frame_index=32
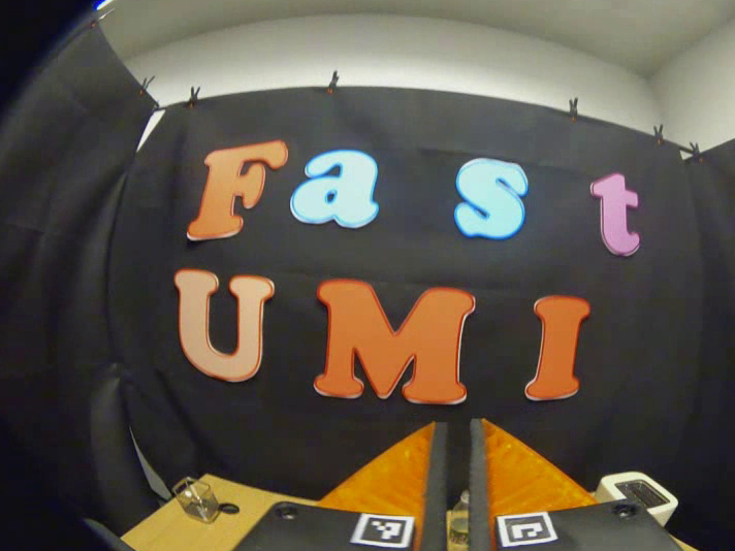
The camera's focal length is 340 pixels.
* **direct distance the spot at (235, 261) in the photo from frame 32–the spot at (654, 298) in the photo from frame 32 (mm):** 938
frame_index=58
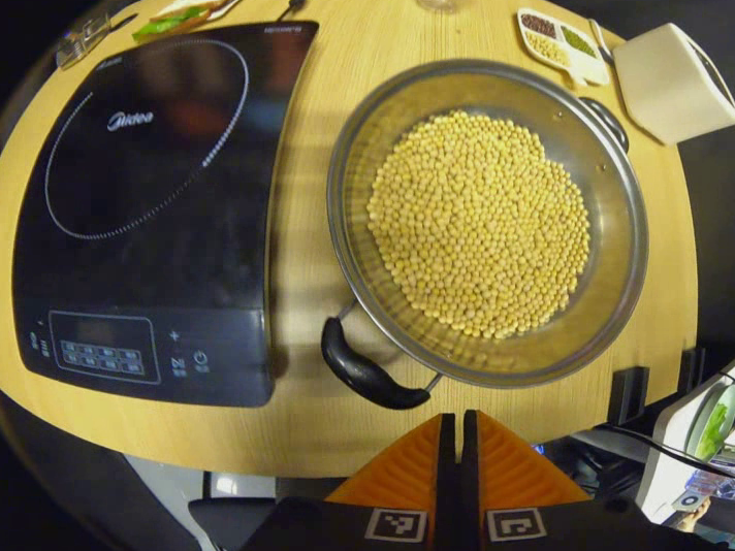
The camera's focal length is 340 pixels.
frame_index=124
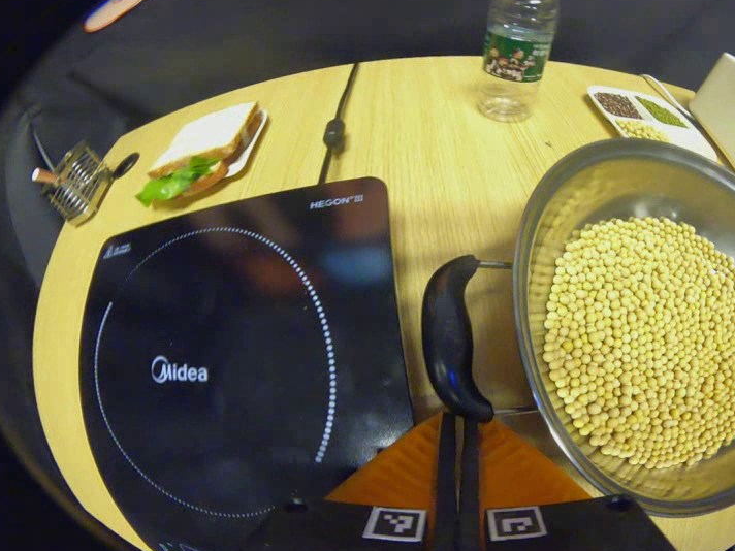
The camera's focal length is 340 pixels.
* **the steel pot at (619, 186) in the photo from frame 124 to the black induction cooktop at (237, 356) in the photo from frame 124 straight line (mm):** 232
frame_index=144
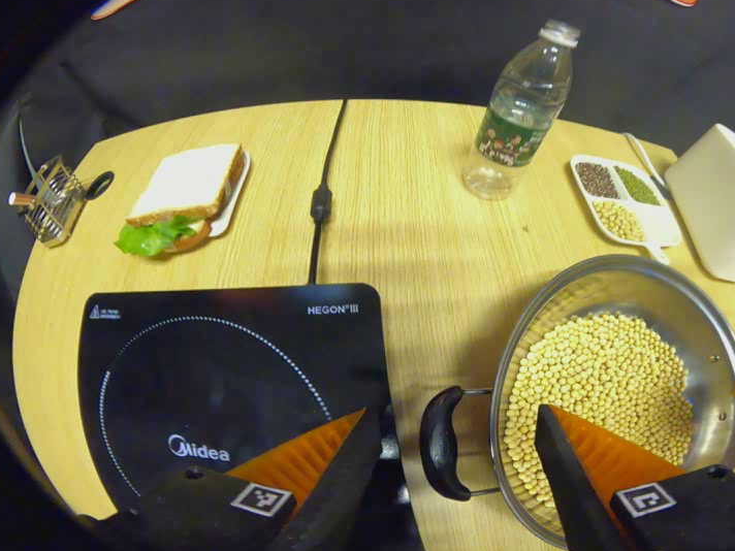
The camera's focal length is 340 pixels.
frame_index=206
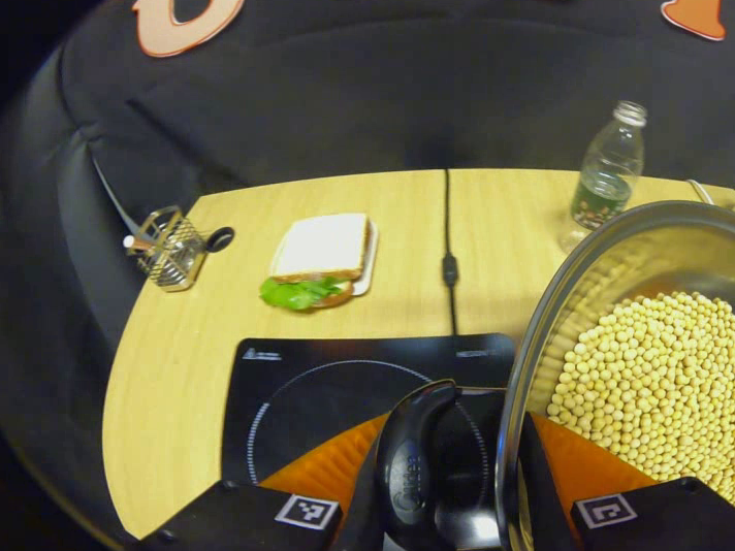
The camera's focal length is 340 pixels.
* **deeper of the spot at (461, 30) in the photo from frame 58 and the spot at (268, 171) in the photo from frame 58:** spot at (461, 30) in the photo from frame 58
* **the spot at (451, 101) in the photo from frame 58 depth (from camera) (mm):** 215
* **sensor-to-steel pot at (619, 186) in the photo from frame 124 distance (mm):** 149
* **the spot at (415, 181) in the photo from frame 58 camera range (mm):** 223
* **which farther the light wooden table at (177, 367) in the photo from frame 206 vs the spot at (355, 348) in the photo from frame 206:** light wooden table at (177, 367) in the photo from frame 206
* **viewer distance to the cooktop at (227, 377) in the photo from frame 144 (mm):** 166
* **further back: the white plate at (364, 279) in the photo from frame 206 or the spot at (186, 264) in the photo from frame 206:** spot at (186, 264) in the photo from frame 206
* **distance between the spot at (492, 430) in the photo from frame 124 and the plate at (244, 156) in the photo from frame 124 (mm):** 284
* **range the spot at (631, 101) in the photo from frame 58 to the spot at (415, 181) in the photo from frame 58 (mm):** 318
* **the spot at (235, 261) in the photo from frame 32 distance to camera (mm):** 700
